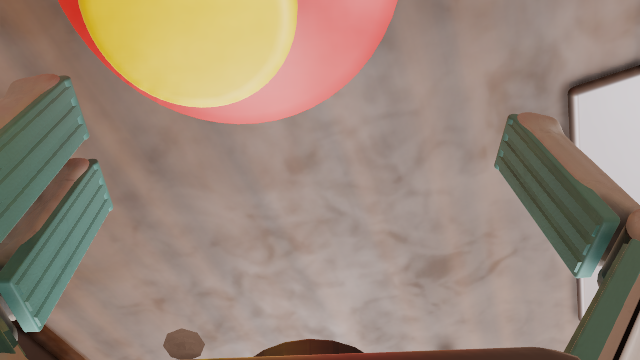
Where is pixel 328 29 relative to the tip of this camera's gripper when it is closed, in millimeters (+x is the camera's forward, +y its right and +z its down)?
(6, 8, -36)

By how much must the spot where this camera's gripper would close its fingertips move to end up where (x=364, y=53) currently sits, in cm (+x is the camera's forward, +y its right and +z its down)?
(1.6, 2.0, -3.1)

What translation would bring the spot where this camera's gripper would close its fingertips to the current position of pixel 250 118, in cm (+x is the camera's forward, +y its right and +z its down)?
(2.8, -2.0, -1.1)

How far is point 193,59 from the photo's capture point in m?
0.093

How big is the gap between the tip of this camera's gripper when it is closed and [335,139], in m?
0.132

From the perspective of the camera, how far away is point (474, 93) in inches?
9.76

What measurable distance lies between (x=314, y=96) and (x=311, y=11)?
3.1 centimetres

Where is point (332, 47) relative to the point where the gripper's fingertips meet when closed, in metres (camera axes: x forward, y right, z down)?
(0.010, 0.010, -0.032)

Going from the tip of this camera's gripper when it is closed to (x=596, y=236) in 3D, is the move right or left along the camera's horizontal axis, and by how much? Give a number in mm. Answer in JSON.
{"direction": "right", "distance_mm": 64}

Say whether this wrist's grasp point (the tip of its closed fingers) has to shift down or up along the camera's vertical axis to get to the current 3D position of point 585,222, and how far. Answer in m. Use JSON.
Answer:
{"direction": "down", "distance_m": 0.020}

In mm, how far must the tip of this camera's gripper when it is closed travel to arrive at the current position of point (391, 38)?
122

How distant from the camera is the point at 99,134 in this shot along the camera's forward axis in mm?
256

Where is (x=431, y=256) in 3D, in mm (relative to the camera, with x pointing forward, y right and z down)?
(321, 81, 55)

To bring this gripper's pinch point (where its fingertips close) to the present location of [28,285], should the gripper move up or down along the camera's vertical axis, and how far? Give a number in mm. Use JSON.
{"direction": "down", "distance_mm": 34}

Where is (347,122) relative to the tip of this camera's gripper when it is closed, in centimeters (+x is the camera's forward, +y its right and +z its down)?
(12.4, 2.1, -2.2)

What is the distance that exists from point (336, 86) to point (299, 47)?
2.1 cm

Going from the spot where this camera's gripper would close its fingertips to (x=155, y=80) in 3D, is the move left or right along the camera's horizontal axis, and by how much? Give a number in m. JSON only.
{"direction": "left", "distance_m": 0.030}

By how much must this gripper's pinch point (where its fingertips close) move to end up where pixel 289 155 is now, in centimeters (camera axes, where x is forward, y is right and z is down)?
(13.6, -1.3, -0.4)

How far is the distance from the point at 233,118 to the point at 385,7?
2.53 inches

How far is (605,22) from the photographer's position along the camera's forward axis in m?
0.227
